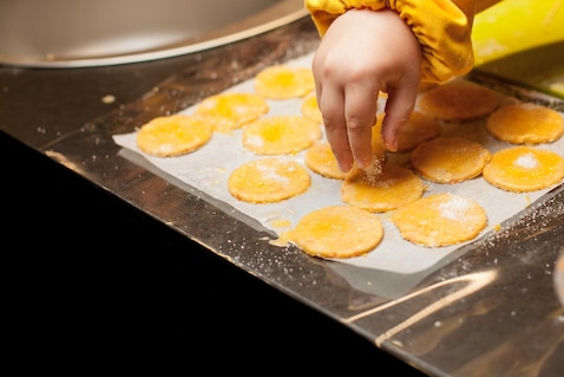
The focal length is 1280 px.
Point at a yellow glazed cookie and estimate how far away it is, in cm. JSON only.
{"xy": [338, 232], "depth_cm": 76.6}
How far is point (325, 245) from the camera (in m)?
0.753
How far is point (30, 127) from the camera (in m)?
0.918
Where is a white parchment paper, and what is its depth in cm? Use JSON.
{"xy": [326, 189], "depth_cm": 82.4}
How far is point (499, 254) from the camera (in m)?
0.741
